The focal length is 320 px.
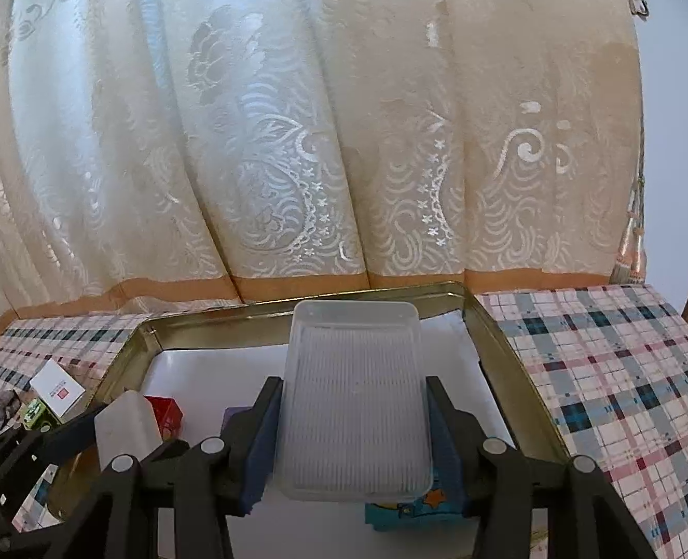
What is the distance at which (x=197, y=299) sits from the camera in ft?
1.151

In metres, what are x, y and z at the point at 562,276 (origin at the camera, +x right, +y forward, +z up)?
(0.242, 0.295, 0.007)

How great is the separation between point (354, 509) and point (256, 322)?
0.169 metres

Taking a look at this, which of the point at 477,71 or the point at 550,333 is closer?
the point at 477,71

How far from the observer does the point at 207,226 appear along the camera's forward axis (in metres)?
0.309

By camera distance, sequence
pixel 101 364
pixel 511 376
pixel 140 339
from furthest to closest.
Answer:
pixel 101 364, pixel 140 339, pixel 511 376

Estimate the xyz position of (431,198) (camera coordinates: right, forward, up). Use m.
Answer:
(0.077, 0.268, 0.072)

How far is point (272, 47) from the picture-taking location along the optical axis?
0.199 meters

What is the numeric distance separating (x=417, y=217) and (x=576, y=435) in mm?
223

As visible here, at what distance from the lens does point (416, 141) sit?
0.243 m

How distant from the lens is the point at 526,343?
0.243 metres

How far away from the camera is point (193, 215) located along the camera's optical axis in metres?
0.294

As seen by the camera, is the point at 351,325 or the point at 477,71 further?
the point at 477,71

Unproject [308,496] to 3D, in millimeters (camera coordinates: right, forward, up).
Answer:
(-12, 84, -69)

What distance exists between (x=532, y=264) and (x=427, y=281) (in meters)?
0.115

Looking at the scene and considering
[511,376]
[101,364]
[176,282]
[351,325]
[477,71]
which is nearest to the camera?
[351,325]

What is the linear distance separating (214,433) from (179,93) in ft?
0.971

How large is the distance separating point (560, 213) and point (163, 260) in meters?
0.429

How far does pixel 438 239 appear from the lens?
0.287 metres

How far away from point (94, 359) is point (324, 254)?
0.983 ft

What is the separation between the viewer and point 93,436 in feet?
0.389

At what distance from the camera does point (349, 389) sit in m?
0.107

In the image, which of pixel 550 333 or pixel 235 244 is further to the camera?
pixel 235 244
